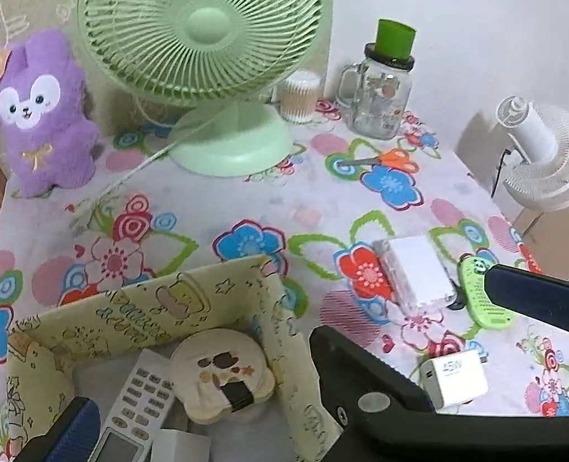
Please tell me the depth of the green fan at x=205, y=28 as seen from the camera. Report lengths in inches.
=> 9.4 inches
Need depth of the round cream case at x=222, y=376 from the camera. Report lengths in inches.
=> 9.0 inches
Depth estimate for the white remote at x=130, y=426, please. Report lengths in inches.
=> 8.1 inches
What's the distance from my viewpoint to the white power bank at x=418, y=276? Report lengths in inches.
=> 12.7 inches
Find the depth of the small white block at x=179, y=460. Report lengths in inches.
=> 7.2 inches
